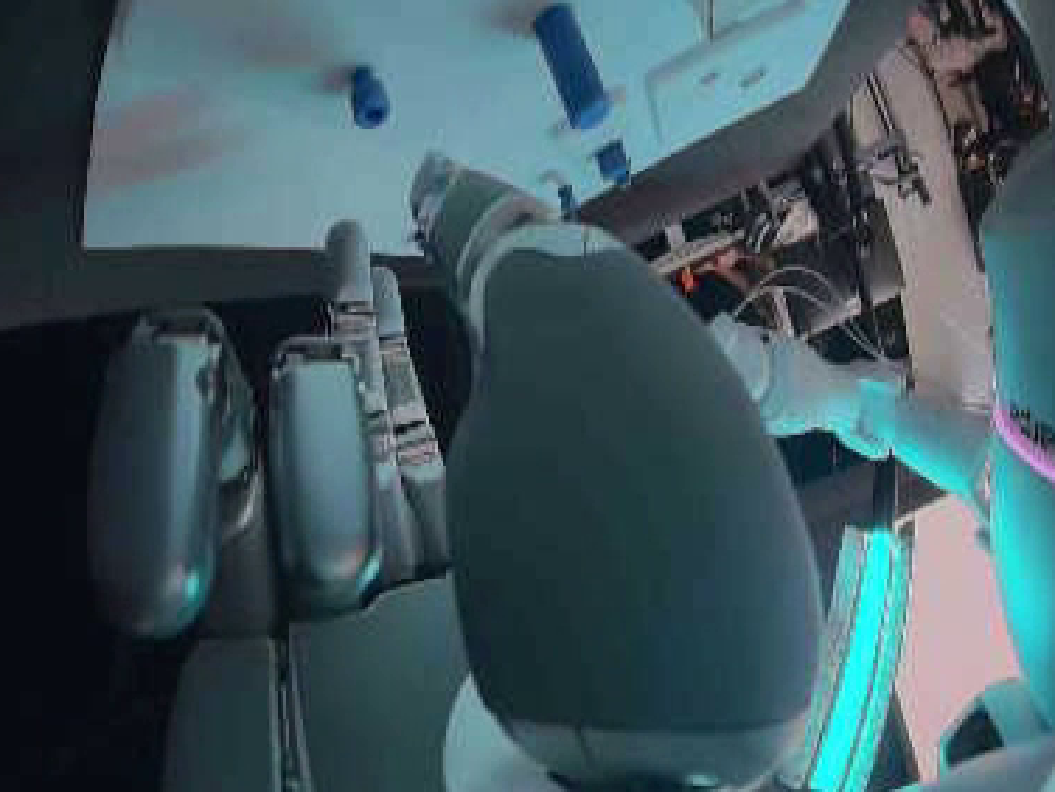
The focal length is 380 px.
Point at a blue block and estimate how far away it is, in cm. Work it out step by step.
Location: (562, 46)
Endpoints: (549, 9), (594, 125)
Apparent span = sqrt((594 - 549)^2 + (125 - 9)^2) = 124 px
Real span: about 4.1 cm
Depth = focal length * real span / apparent span = 380 * 4.1 / 124 = 12.6 cm
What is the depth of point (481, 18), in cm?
11.8
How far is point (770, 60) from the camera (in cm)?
18.7
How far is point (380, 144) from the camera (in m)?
0.17
